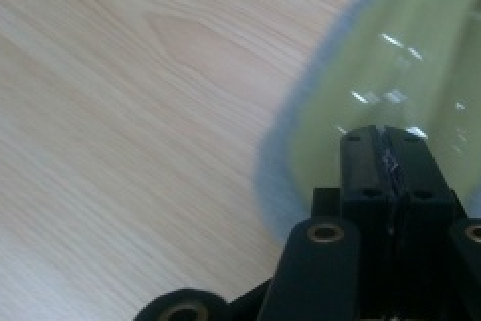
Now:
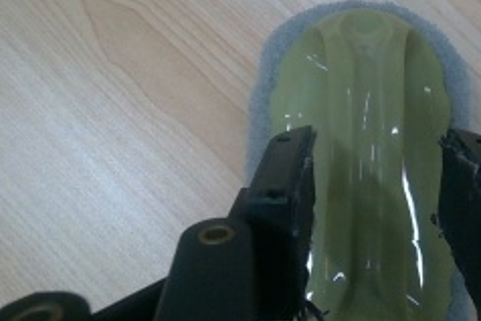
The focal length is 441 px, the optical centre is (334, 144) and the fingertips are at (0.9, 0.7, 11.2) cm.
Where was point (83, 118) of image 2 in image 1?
[153, 109]
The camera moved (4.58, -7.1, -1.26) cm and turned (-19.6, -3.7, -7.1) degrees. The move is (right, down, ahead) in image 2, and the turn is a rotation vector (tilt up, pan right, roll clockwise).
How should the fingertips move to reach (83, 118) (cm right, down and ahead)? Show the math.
In image 1: (153, 109)
Lens distortion: small
Corrected for the turn = (153, 109) rotated by (19.6, 3.7, 7.1) degrees = (185, -73)
Shift in y = -73 - 118 = -191 px
Pixels from centre = -73 - 144 = -217 px
Depth = (focal length * move down - pixels from centre * move ahead) / shift = (441 * (-7.1) - (-217) * (-1.26)) / (-191) = (-3131.1 - 273.42) / (-191) = -3404.52 / (-191) = 17.8 cm
Right of the camera = (x - centre x) * depth / focal length = (83 - 334) * 17.8 / 441 = -10.1 cm
Down from the camera = (y - centre y) * depth / focal length = (118 - 144) * 17.8 / 441 = -1.0 cm
From the fingertips = (right, down, depth) - fingertips = (-10.1, -1.0, 17.8) - (0.9, 0.7, 11.2) = (-11.0, -1.7, 6.6) cm
Between the fingers? no
